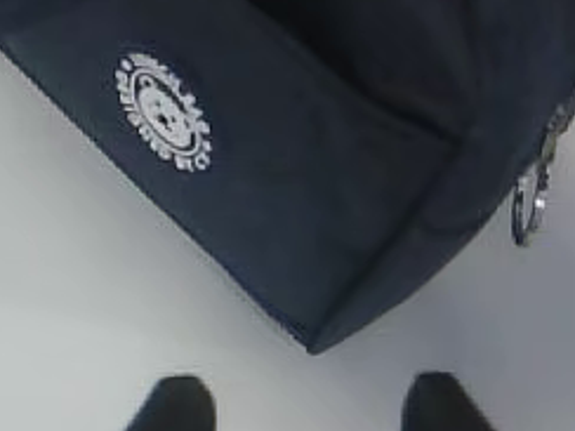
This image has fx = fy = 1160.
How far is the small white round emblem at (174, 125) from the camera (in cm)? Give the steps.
Actual size ≈ 3.5 cm
Edges: (121, 59), (206, 165)
Apparent size = √((206 - 121)² + (165 - 59)²) = 136 px
Distance = focal length × actual size / apparent size = 1160 × 3.5 / 136 = 29.9 cm
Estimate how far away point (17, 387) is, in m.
0.33
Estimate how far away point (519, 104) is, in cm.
21.7
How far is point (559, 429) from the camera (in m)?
0.34
